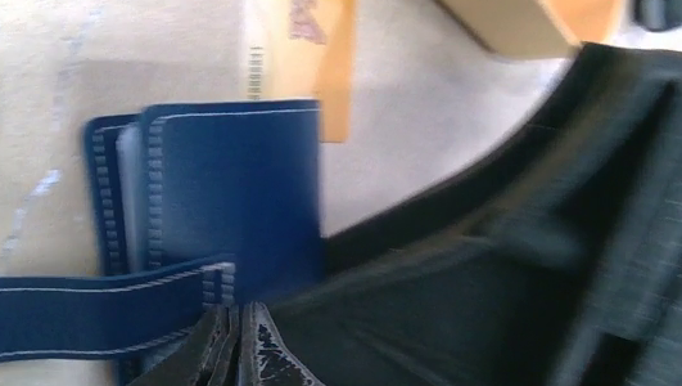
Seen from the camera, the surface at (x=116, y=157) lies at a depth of 14 cm.
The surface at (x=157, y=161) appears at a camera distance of 14 cm.
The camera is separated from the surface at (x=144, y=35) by 15 cm.
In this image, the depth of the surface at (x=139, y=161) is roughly 14 cm.
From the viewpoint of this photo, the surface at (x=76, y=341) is 13 cm away.
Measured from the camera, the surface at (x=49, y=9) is 13 cm away.
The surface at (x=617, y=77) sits 10 cm from the camera.
